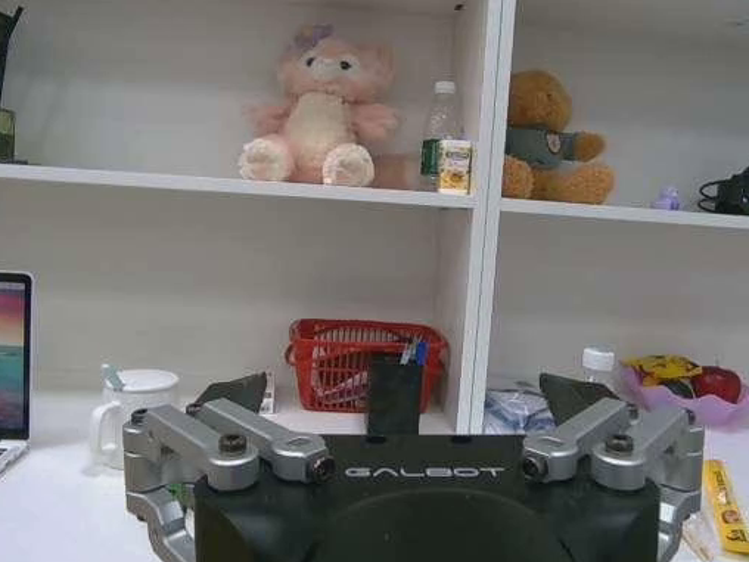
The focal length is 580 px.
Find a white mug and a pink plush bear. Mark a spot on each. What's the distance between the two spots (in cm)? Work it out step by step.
White mug: at (149, 388), depth ≈ 66.1 cm
Pink plush bear: at (316, 133), depth ≈ 88.5 cm
Offset across the image ≈ 37.8 cm
Depth offset = 88.5 − 66.1 = 22.4 cm
Straight-line distance = √(offset across the image² + depth offset²) = √(37.8² + 22.4²) = 43.9 cm
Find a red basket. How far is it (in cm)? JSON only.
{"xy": [329, 351], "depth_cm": 87.6}
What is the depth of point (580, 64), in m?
1.056
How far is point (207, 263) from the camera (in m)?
1.026
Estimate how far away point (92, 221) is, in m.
1.003
